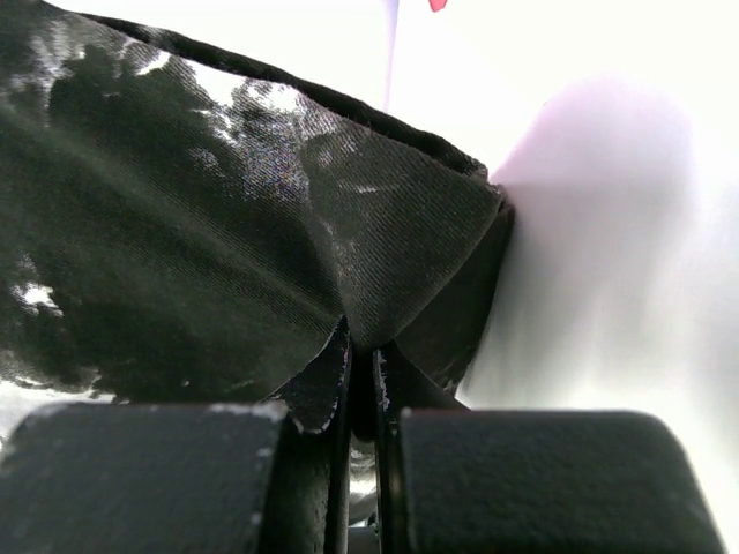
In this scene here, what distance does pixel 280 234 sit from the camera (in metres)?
0.147

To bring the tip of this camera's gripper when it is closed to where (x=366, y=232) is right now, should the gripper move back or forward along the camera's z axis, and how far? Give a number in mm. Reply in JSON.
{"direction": "back", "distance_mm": 38}

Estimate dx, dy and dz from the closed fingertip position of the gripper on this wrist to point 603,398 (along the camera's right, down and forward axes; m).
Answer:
(0.093, 0.030, 0.025)

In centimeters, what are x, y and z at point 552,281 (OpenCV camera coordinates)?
(8.9, 0.2, 22.1)

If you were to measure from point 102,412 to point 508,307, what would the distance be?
244 mm

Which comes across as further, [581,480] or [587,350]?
[587,350]

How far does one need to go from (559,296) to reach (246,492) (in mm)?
205

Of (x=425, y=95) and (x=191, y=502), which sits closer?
(x=191, y=502)

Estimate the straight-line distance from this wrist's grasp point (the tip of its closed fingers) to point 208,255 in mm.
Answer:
59

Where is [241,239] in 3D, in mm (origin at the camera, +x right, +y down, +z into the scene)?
(-43, -12, 150)

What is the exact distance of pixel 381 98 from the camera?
74.6 centimetres

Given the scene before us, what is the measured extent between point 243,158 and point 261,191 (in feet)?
0.037

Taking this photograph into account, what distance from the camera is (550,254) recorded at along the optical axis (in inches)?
8.80

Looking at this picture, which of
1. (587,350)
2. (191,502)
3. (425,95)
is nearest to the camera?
(191,502)

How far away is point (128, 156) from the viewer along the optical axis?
145 mm

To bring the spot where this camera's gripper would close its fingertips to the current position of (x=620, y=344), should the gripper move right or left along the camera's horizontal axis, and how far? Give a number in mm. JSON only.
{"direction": "right", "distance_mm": 98}

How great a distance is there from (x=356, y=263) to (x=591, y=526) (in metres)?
0.088

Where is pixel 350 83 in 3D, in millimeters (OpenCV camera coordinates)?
(-34, -316, 738)

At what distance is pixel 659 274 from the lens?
0.157 m

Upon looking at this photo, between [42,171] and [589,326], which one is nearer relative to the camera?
[42,171]

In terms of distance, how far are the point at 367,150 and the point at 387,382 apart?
5.8cm

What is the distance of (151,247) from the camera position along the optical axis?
0.522 ft

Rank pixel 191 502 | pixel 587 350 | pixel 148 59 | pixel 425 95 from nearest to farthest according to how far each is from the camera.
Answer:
pixel 191 502 → pixel 148 59 → pixel 587 350 → pixel 425 95

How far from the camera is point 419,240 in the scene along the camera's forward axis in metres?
0.112

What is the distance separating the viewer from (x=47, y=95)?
14.2 centimetres

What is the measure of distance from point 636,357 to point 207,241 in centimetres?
15.8

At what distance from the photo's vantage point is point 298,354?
0.554 feet
